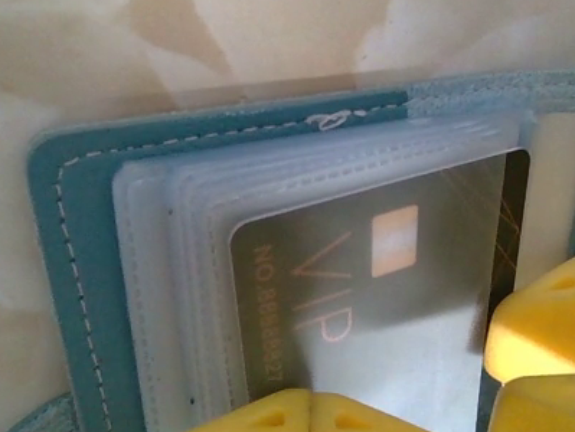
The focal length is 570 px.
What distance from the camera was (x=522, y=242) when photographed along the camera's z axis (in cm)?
11.0

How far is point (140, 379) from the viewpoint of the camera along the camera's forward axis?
0.08 meters

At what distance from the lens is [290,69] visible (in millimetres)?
84

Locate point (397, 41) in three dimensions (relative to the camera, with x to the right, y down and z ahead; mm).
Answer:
(18, -28, 91)

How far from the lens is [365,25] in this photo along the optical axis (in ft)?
0.29

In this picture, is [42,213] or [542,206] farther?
[542,206]

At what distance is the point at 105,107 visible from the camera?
75 millimetres

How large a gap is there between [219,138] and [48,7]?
26 millimetres

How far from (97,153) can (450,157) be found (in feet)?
0.18

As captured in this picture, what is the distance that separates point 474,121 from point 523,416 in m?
0.05

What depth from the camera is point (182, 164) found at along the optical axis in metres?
0.07

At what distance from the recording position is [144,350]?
82 millimetres

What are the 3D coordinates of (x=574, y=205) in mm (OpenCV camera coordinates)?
(59, -2, 114)

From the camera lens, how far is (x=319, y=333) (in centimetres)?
9.0

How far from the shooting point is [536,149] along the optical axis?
10.6 centimetres

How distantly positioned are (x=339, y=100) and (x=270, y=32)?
0.01m

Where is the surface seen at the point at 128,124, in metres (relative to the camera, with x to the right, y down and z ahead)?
(-0.020, -0.012, 0.074)

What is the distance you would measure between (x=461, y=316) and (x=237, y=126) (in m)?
0.06

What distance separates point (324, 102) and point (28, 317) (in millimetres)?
53

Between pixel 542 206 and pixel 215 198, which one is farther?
pixel 542 206
